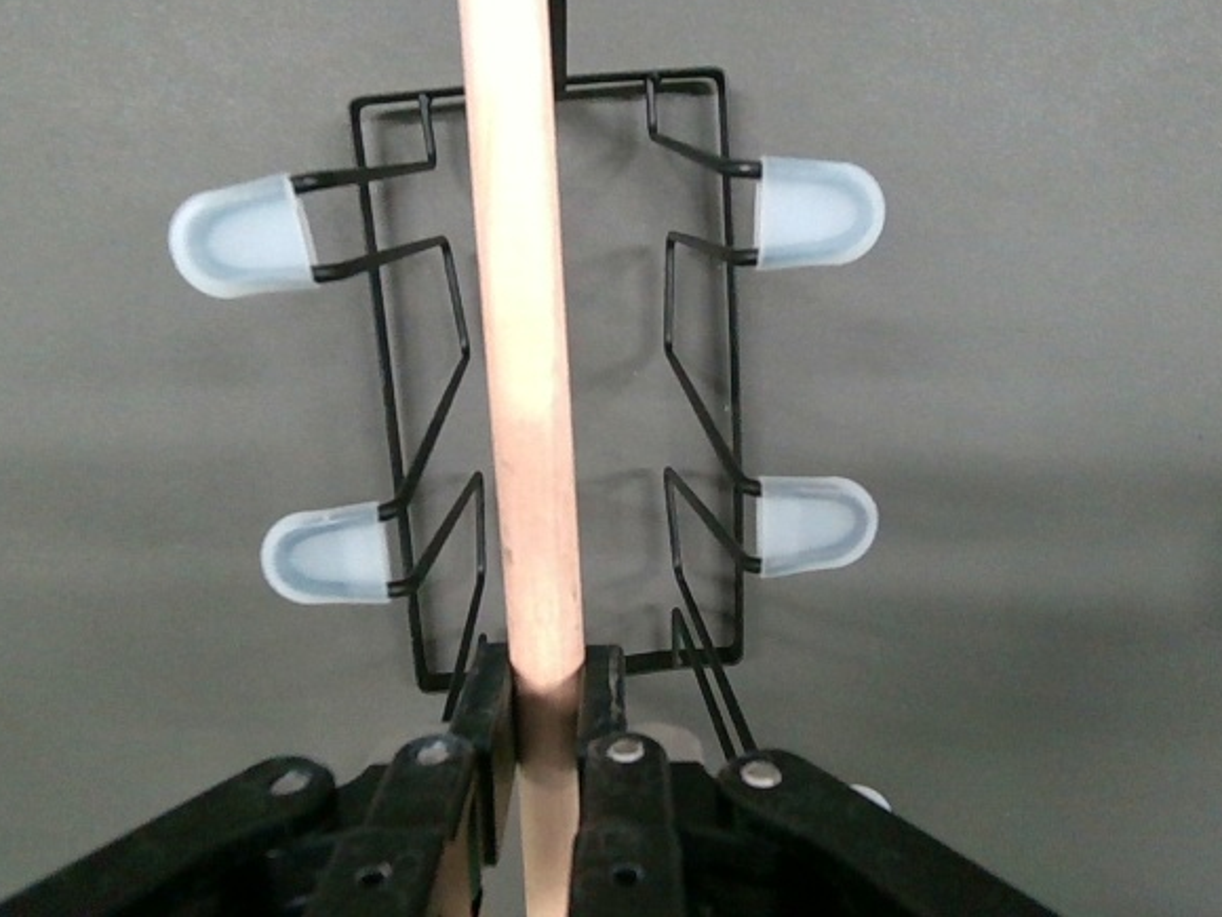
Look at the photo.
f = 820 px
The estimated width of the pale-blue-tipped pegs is 2.5 cm.
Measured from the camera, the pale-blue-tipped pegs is 15.0 cm away.
